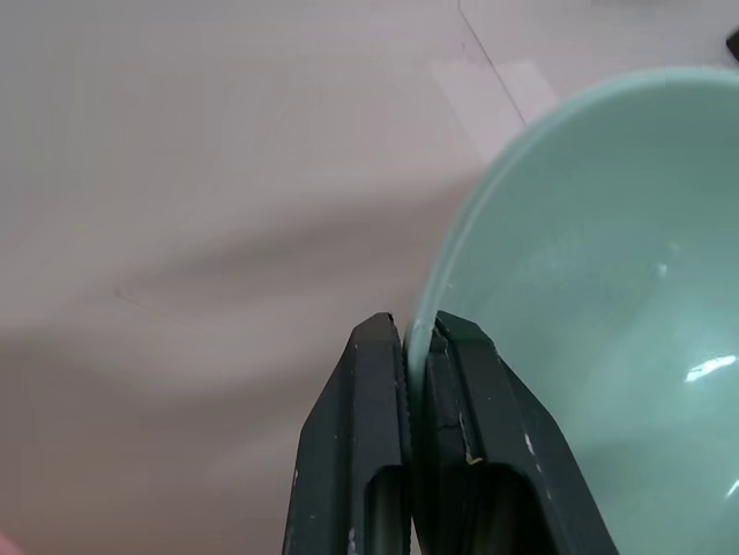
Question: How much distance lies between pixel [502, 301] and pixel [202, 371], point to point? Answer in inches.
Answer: 3.2 inches

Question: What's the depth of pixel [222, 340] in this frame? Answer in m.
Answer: 0.131 metres

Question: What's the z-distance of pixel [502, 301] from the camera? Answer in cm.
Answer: 10.7 centimetres

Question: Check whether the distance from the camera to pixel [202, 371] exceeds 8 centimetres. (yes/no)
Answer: yes

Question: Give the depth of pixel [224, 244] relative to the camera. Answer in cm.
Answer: 14.2 centimetres

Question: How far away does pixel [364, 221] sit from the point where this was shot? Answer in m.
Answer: 0.160 metres

